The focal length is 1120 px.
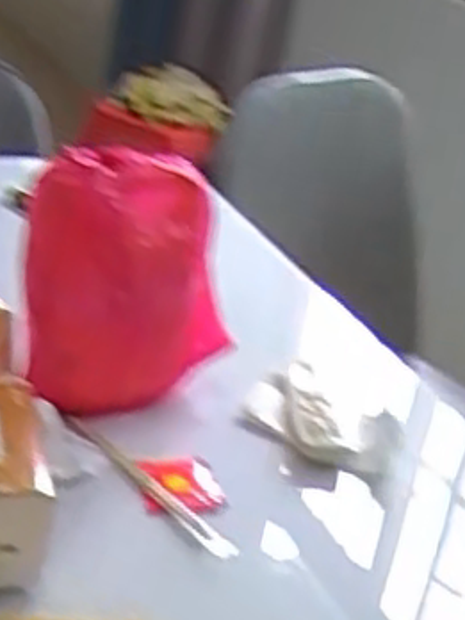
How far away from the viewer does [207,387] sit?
42.95 inches

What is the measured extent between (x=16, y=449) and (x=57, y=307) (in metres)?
0.182

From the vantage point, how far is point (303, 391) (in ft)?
3.564

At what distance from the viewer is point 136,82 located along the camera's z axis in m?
2.473

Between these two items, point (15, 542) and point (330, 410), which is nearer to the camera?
point (15, 542)

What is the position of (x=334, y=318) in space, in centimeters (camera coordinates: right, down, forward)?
(11.4, 0.9, 129.7)

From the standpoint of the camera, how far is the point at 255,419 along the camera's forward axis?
104.6 cm

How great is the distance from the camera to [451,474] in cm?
248.0

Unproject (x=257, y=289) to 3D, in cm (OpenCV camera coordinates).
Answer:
(3.0, -2.5, 138.7)

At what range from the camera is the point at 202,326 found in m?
1.056

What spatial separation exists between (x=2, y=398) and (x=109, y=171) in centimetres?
20.9

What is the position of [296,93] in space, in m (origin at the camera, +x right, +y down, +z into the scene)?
(0.088, -0.300, 1.564)

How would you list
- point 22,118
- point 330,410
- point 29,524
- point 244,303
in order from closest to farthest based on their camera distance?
point 29,524
point 330,410
point 244,303
point 22,118

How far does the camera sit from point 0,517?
79.7cm

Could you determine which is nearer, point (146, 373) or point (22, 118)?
point (146, 373)

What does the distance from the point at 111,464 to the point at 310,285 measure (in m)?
0.433

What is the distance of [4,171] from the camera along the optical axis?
4.731 ft

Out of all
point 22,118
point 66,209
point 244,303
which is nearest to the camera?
point 66,209

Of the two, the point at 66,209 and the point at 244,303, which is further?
the point at 244,303

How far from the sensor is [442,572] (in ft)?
8.970

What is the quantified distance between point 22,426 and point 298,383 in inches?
13.05

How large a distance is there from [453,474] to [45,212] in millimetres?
1731

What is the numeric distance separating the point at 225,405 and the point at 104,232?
0.244 metres
